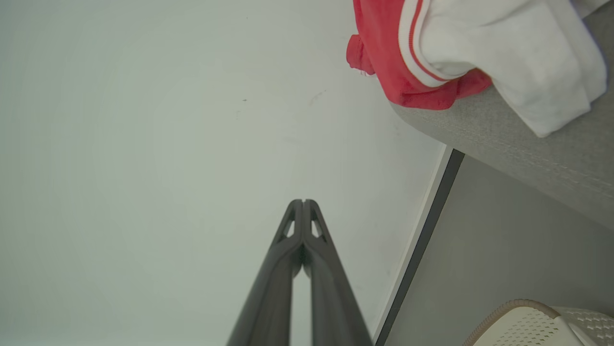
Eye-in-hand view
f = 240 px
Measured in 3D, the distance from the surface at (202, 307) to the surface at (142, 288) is two hundred seven millimetres.
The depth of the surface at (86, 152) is five hundred sixty-eight millimetres.
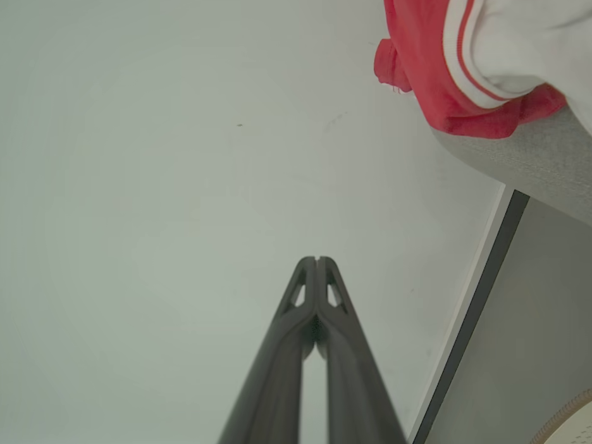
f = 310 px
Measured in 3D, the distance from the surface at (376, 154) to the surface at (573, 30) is four hundred sixty-two millimetres.
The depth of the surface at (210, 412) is eight hundred eighteen millimetres.
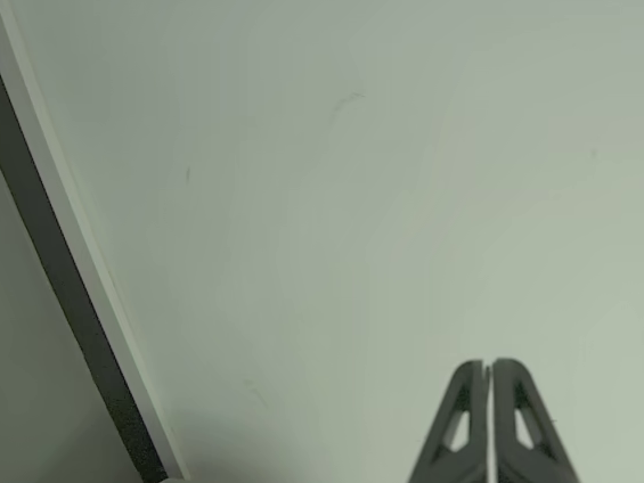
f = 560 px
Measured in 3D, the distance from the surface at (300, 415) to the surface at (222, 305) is one hundred eighty millimetres.
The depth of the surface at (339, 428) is seven hundred forty-six millimetres.
